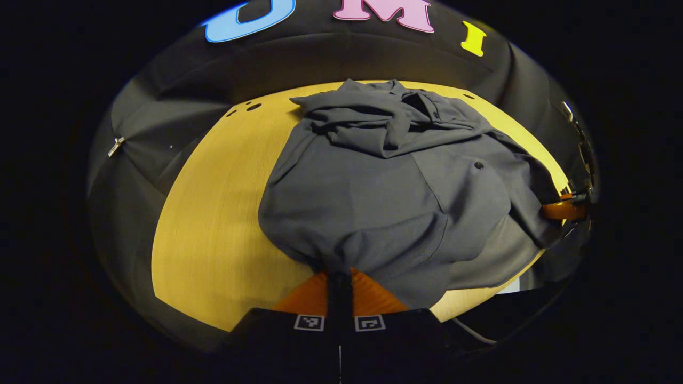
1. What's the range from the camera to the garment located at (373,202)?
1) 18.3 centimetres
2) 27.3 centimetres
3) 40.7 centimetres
1) 18.3 centimetres
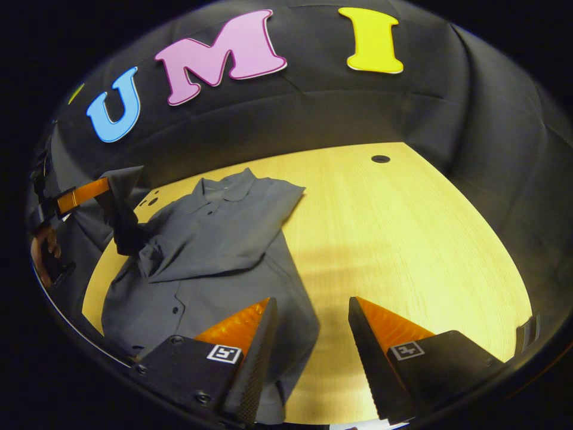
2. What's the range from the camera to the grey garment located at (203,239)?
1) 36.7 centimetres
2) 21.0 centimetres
1) 36.7 centimetres
